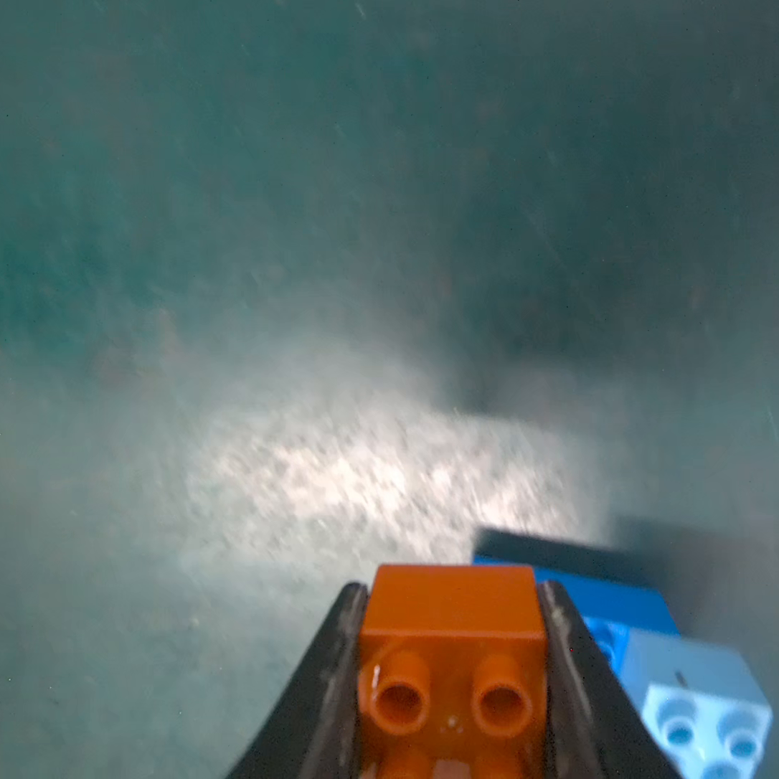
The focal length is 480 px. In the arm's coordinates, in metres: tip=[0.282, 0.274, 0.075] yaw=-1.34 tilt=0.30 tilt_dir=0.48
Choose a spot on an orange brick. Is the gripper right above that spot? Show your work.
Orange brick: pixel (452, 651)
Where the gripper would land: (435, 618)
Offset right in the image ≈ 0.003 m
Offset up in the image ≈ 0.010 m (as if seen from straight overhead; perspective puts the point's pixel below the landing spot)
Image right, in the arm's axes = (cos(yaw), sin(yaw)) = (cos(-1.34), sin(-1.34)) = (0.229, -0.973)
Image up, in the arm's axes = (-sin(yaw), cos(yaw)) = (0.973, 0.229)
Move = offset right * image right + offset up * image up = 0.003 * (0.229, -0.973) + 0.010 * (0.973, 0.229) = (0.010, -0.001) m
New position = tip + move = (0.282, 0.274) + (0.010, -0.001) = (0.292, 0.273) m
Length of the move = sqrt(0.010^2 + (-0.001)^2) = 0.010 m
Lined up (within 0.02 m)? 0.010 < 0.02, so yes
